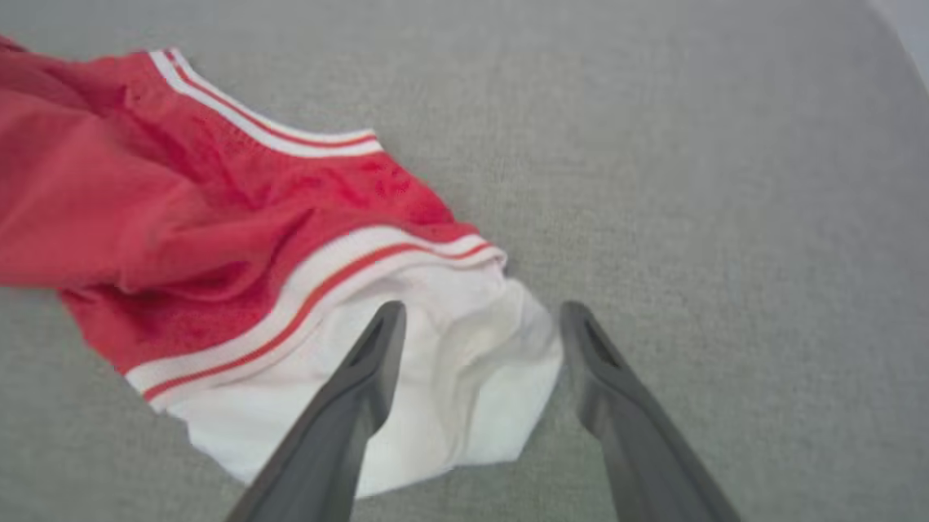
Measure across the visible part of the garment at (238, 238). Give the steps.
Real span ≈ 13.1 cm
Edge pixels: (134, 388), (312, 133)
Apparent span = √((312 - 134)² + (388 - 133)²) = 311 px
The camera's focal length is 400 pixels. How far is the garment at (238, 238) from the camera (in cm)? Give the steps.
Distance from the camera = focal length · real span / apparent span = 400 · 13.1 / 311 = 16.8 cm
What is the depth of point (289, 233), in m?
0.164
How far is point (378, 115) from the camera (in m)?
0.203
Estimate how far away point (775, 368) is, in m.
0.154
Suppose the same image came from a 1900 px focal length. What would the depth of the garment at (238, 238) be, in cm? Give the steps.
Distance from the camera = focal length · real span / apparent span = 1900 · 13.1 / 311 = 80.0 cm
